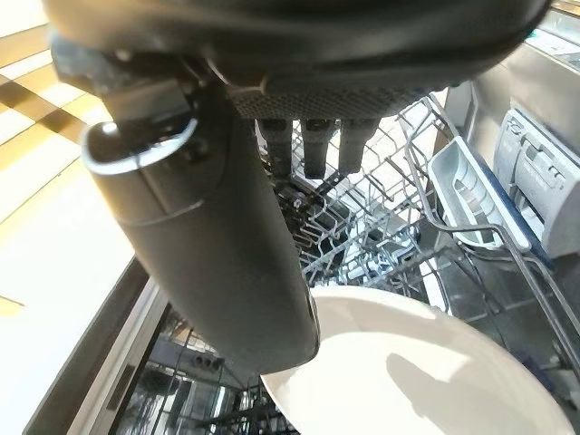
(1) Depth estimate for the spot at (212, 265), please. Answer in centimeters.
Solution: Close to 6.1 cm.
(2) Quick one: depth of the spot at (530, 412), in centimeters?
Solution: I'd estimate 14.1 cm.
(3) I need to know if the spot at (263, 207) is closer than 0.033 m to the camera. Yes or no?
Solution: no
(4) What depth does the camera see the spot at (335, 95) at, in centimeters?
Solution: 6.1 cm, roughly.
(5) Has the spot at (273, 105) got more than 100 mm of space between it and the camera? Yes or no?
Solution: no
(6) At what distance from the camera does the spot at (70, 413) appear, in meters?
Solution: 0.177 m from the camera.
